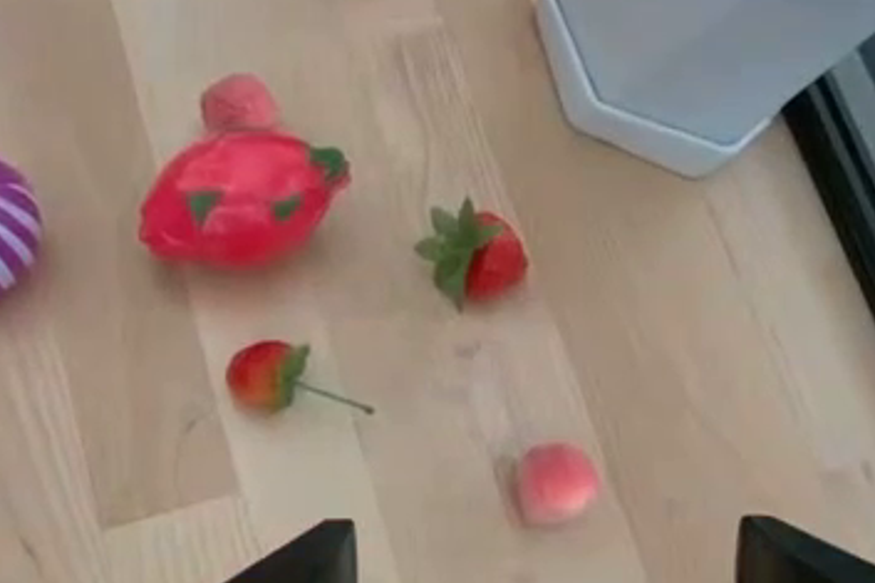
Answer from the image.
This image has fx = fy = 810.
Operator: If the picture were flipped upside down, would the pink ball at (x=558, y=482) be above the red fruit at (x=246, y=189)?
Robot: yes
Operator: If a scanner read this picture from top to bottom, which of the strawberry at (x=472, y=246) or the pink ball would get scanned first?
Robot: the strawberry
